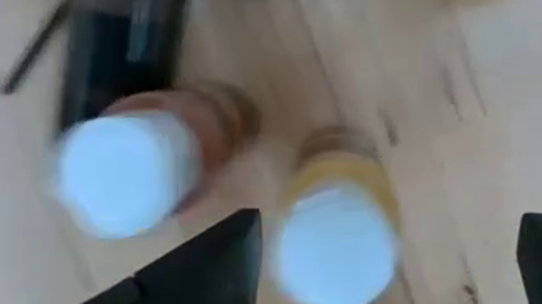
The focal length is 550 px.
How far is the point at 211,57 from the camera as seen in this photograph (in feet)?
0.703

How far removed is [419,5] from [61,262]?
0.583 ft

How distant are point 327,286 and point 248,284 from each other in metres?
0.028

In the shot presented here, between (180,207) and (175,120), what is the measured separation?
21 millimetres

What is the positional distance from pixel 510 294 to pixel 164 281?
0.184m

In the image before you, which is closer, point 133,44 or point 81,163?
point 81,163

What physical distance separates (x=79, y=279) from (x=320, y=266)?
15.1cm

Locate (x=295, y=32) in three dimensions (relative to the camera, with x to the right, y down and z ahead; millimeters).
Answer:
(10, -46, 208)

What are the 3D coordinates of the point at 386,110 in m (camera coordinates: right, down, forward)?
(0.045, -0.016, 0.209)

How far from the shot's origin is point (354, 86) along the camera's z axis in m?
0.209

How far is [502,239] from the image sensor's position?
0.212 metres

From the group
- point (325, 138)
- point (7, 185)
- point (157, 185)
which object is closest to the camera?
point (157, 185)

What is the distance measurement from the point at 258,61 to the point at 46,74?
0.273 ft

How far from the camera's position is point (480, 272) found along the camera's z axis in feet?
0.707

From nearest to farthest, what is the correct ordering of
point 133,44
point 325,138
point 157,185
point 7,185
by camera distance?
point 157,185
point 133,44
point 325,138
point 7,185

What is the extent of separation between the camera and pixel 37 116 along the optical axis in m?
0.228

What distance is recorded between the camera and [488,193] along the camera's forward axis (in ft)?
0.686

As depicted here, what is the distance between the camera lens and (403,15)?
20.2 cm

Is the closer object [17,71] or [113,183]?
[113,183]

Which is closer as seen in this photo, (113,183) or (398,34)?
(113,183)

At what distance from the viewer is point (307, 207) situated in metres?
0.120

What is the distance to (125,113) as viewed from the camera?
13.2 cm

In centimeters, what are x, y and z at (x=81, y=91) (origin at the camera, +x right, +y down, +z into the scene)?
(-6.2, -2.0, 18.9)
